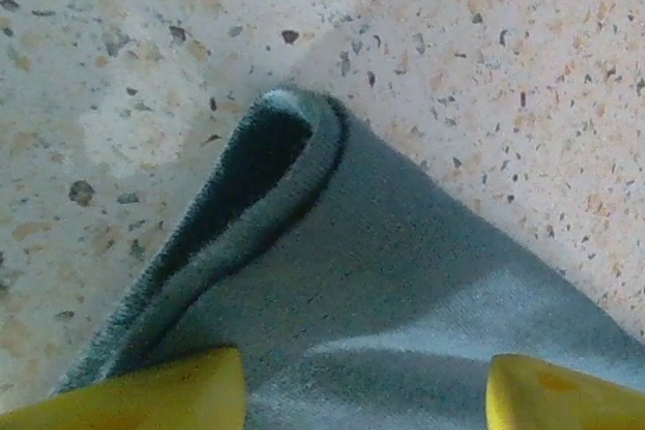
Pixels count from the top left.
To aim the arm at the shirt at [370, 279], jog it 1 mm right and 8 mm up.
The forward offset of the shirt at [370, 279] from the gripper's fingertips along the gripper's pointing direction is 17 mm.
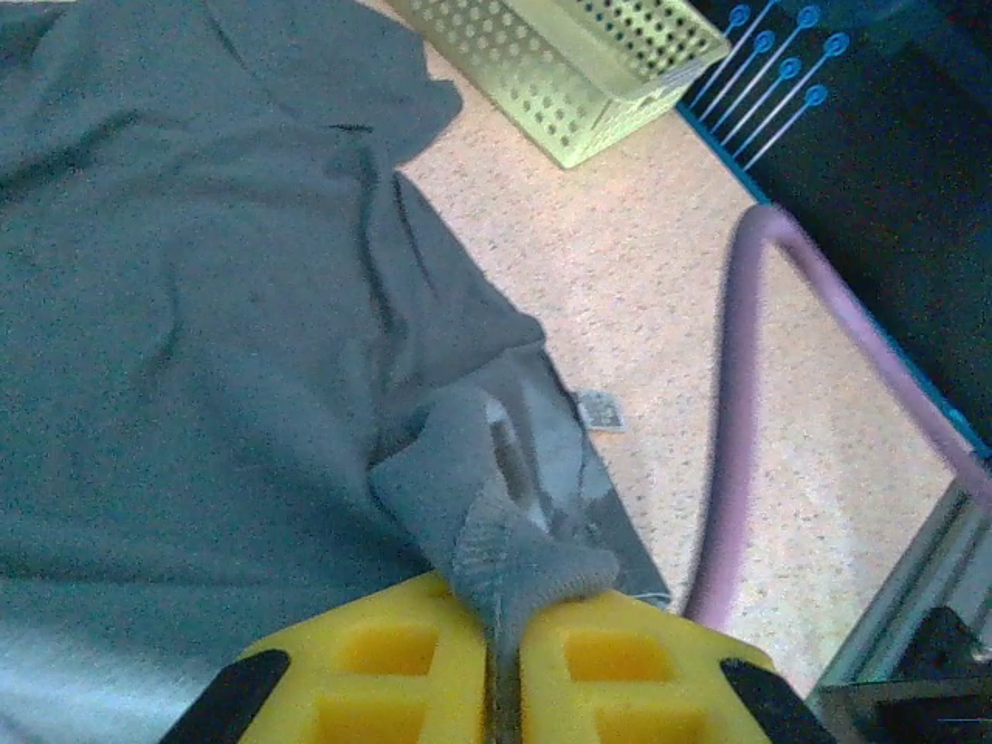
The forward offset of the shirt at [203, 310] from the gripper's fingertips along the gripper's pointing direction is 246 mm.
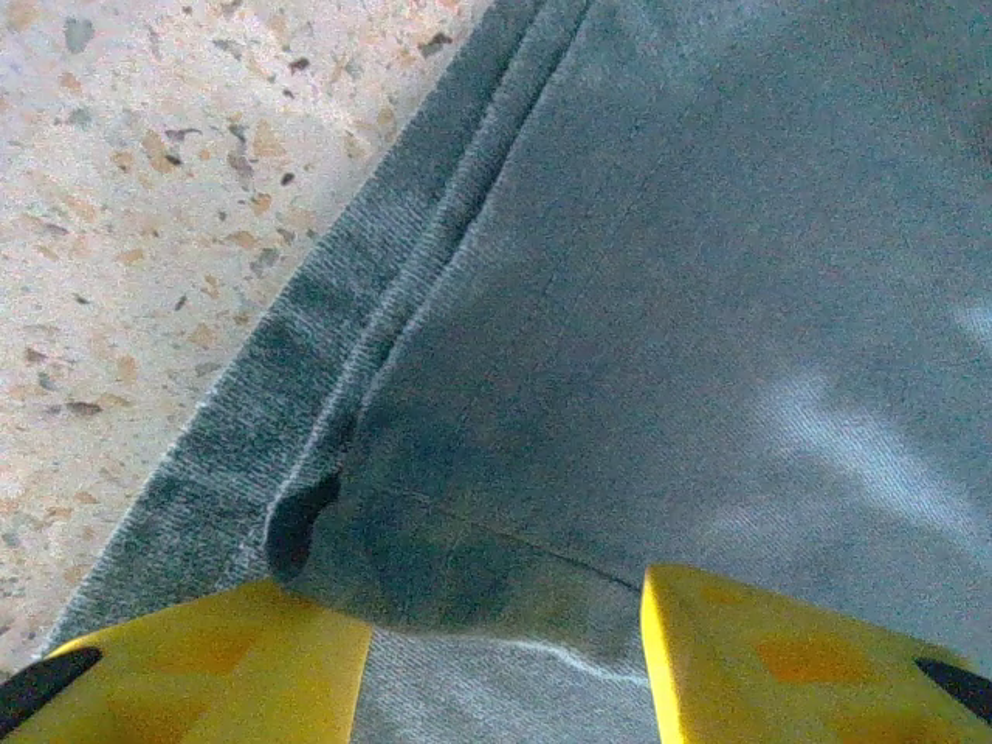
The forward offset of the shirt at [667, 309] from the gripper's fingertips along the gripper's pointing direction is 29 mm.
